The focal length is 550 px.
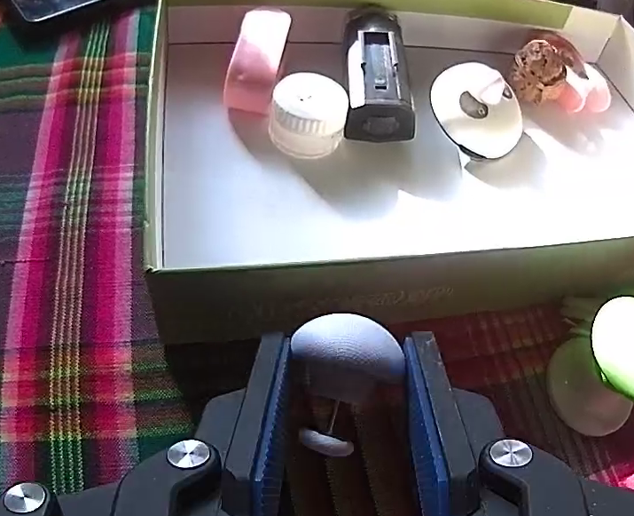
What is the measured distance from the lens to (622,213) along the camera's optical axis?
203 millimetres

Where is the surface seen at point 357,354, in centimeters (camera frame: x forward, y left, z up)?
(11.2, -0.8, -2.0)

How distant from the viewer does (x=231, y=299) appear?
0.129m

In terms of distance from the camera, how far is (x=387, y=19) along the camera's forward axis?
21.8 centimetres

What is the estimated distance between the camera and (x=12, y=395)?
0.131 metres

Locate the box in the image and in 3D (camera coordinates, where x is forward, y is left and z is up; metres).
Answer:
(436,295), at (0.147, -0.033, -0.010)

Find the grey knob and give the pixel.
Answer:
[345, 359]

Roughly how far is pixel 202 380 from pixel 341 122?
10.1 cm

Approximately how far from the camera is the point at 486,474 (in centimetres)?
7.7

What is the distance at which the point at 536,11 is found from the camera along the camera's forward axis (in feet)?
0.781

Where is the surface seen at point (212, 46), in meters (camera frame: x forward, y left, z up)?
(0.224, 0.047, 0.092)

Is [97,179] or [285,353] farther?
[97,179]

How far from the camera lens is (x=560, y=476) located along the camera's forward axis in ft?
0.240

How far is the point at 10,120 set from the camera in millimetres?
187

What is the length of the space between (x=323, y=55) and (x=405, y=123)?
0.062 metres

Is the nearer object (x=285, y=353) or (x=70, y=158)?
(x=285, y=353)

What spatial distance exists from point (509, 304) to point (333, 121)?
0.277 feet

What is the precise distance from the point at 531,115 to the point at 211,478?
0.703 feet
